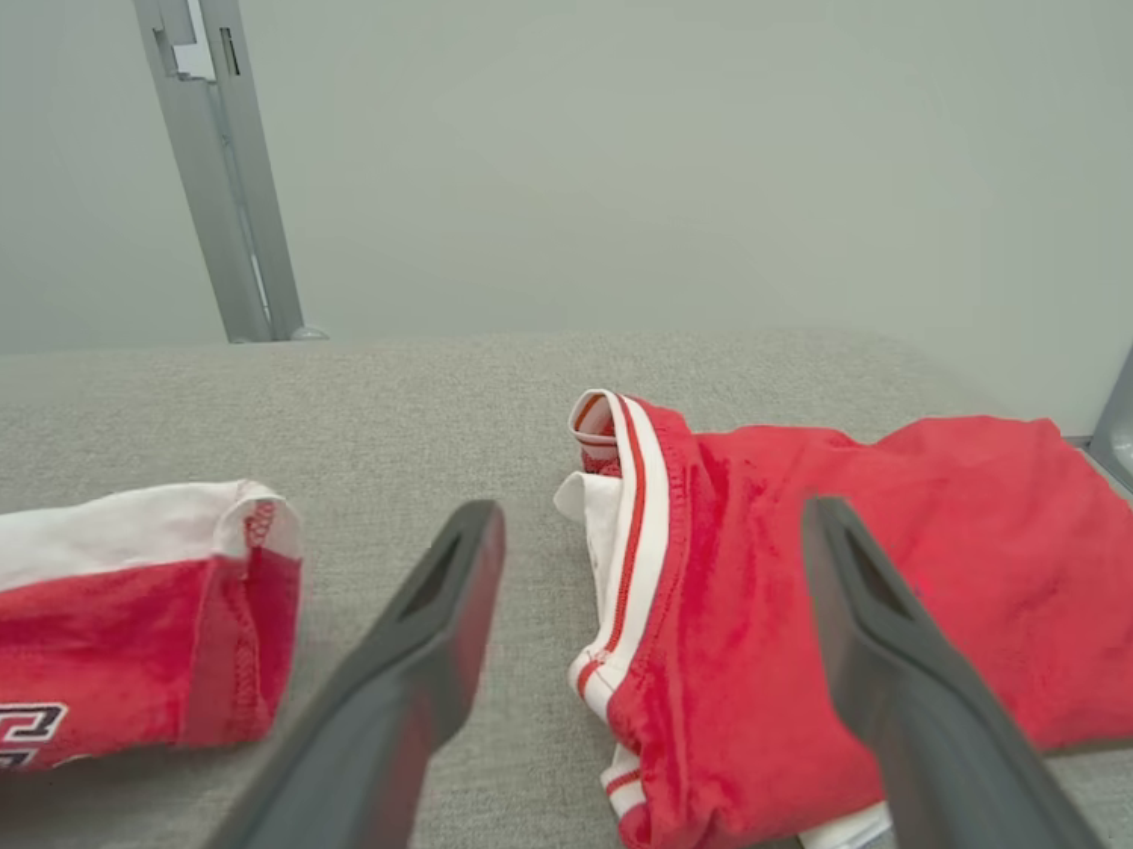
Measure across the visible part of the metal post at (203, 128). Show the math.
Real size ~ 7.5 cm
Edge pixels: (170, 136), (258, 117)
Size in the image = sqrt((258 - 170)**2 + (136 - 117)**2) = 90 px
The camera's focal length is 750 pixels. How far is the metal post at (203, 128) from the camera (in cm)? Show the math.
Distance from the camera = focal length * real size / size in the image = 750 * 7.5 / 90 = 62.5 cm
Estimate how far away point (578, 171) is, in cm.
68.7
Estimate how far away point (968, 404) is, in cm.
40.9
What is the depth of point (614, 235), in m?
0.726
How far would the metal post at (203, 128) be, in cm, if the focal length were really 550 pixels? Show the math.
Distance from the camera = focal length * real size / size in the image = 550 * 7.5 / 90 = 45.8 cm
